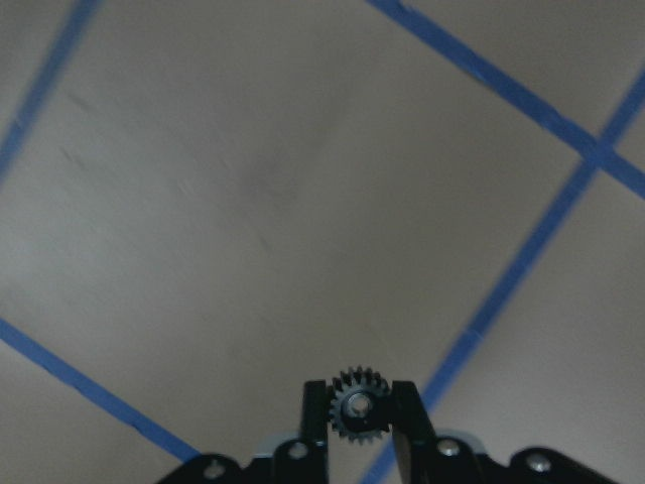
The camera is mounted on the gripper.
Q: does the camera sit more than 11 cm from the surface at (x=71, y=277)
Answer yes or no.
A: Yes
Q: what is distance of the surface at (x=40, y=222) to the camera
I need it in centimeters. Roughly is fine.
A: 24 cm, roughly.
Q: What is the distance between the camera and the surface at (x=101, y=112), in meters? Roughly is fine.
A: 0.23 m from the camera.
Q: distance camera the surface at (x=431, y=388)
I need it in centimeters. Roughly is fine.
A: 24 cm, roughly.
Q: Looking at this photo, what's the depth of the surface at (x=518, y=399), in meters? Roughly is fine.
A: That's 0.24 m.
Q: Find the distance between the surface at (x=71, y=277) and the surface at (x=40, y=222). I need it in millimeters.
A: Approximately 32 mm.
